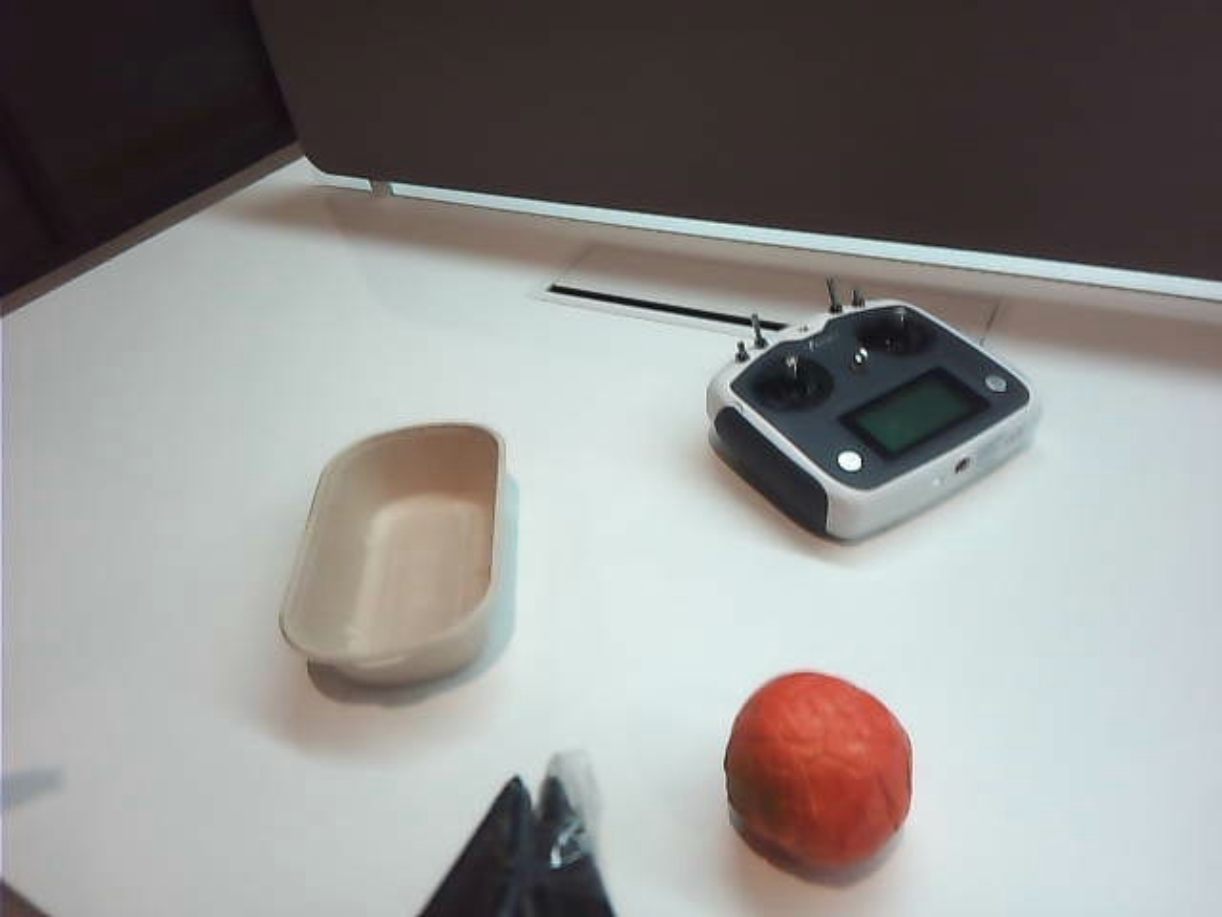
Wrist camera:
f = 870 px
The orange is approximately 7.2 cm in width.
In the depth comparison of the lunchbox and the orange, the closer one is the orange.
